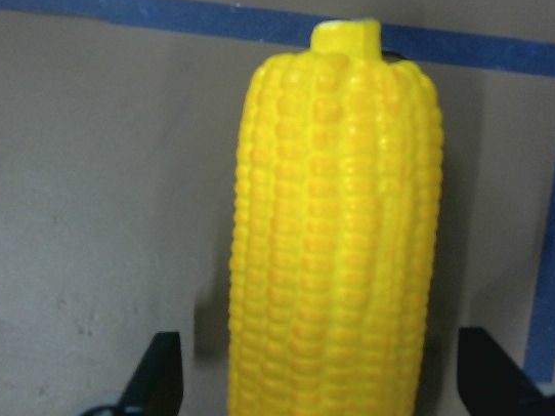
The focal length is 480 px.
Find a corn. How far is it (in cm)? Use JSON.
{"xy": [342, 138], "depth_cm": 10.1}
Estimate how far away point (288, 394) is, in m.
0.110
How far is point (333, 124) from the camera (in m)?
0.101
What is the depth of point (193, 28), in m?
0.143
